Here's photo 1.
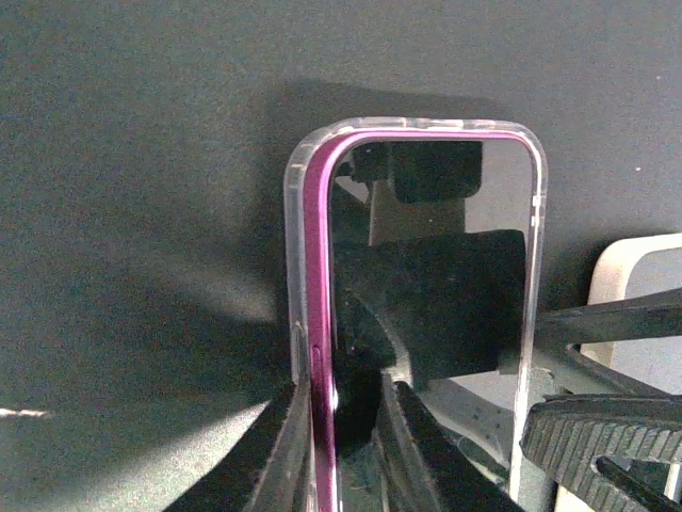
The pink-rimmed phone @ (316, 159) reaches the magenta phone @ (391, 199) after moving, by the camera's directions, 1.5 centimeters right, 0.7 centimeters down and 0.6 centimeters forward.
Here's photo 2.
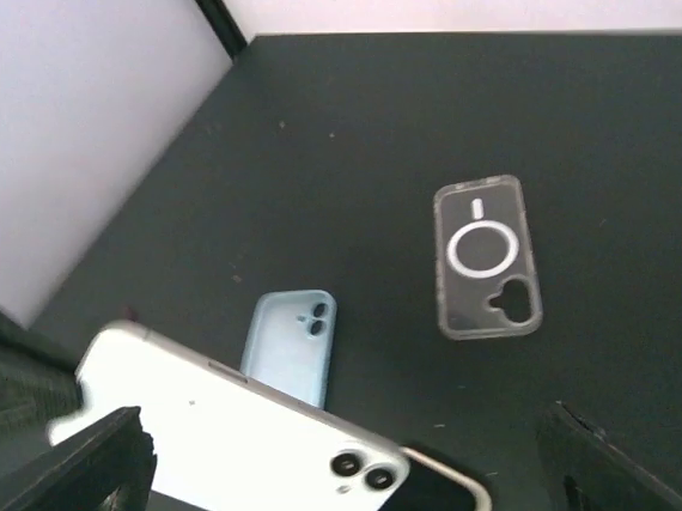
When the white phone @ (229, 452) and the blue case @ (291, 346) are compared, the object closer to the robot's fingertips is the white phone.
